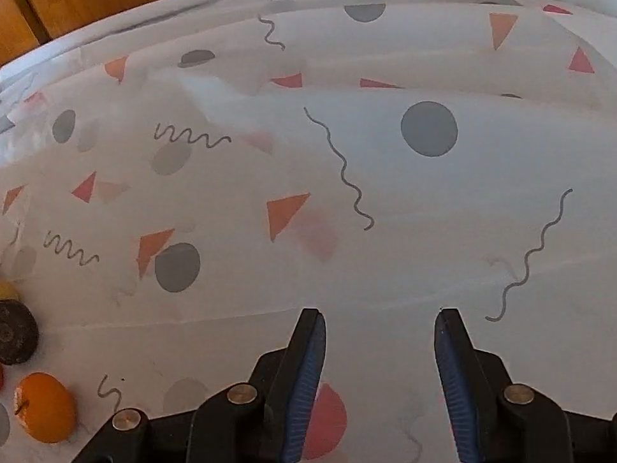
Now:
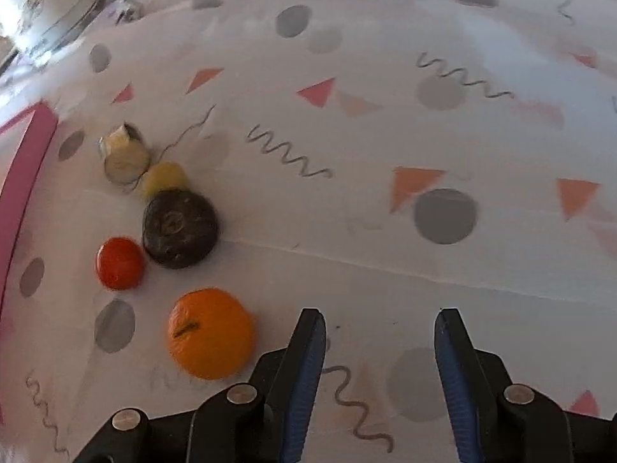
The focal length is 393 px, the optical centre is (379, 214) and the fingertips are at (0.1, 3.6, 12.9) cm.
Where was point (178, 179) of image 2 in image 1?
[7, 292]
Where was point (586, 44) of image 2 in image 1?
[296, 63]
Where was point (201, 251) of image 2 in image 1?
[30, 348]
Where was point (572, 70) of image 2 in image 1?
[272, 97]
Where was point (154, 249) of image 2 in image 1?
[1, 356]
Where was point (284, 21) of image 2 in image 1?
[58, 128]
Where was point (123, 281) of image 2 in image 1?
out of view
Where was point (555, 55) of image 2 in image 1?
[256, 89]
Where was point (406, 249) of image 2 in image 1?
[154, 303]
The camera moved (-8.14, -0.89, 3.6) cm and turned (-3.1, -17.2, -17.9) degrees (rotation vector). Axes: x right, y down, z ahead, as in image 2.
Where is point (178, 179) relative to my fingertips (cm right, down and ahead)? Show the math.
In image 1: (7, 292)
Lens distortion: too large to triangulate
Estimated depth ≈ 19.5 cm
Right of the camera ≈ -11.0 cm
Down from the camera ≈ -2.0 cm
From the fingertips = (right, down, depth) - fingertips = (-11.0, -2.0, 19.5) - (0.1, 3.6, 12.9) = (-11.1, -5.6, 6.6) cm
Between the fingers? no
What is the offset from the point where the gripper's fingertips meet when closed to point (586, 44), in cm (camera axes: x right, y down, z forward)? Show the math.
In image 1: (296, 63)
Lens distortion: too large to triangulate
Estimated depth ≈ 21.5 cm
Right of the camera ≈ 13.6 cm
Down from the camera ≈ -11.2 cm
From the fingertips = (right, down, depth) - fingertips = (13.6, -11.2, 21.5) - (0.1, 3.6, 12.9) = (13.5, -14.8, 8.6) cm
Between the fingers? no
